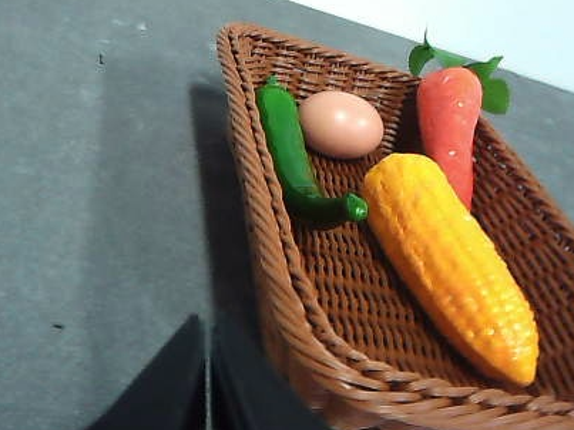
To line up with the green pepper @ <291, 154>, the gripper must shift right.
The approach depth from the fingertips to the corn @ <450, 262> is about 18 centimeters.
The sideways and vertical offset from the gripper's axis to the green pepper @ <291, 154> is 5 centimeters to the right and 5 centimeters down.
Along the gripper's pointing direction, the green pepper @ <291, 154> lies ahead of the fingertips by 25 centimeters.
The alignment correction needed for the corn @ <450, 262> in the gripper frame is 12 centimeters to the right and 8 centimeters down.
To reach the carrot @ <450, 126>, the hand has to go right.
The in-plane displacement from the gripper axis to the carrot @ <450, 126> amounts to 15 centimeters to the right and 5 centimeters down.
